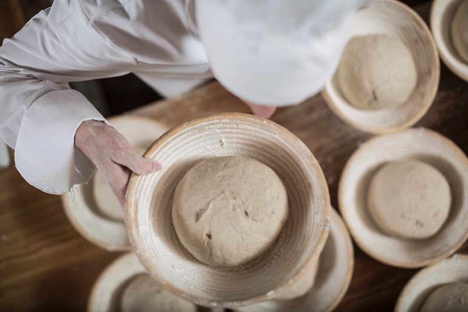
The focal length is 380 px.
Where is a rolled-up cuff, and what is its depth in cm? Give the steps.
Position in the image: (55, 142)
Edges: (45, 191), (64, 89)
Apparent size = sqrt((64 - 45)^2 + (191 - 89)^2) = 104 px
Real size ≈ 13.9 cm
Distance from the camera = focal length * real size / apparent size = 380 * 13.9 / 104 = 50.8 cm
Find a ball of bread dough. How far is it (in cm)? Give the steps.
Position in the image: (229, 210)
Edges: (177, 233), (283, 186)
Apparent size = sqrt((283 - 177)^2 + (233 - 186)^2) = 116 px
Real size ≈ 14.3 cm
Distance from the camera = focal length * real size / apparent size = 380 * 14.3 / 116 = 46.8 cm
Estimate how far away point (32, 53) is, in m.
0.521
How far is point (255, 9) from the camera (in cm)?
35.1
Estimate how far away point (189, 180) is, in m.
0.474
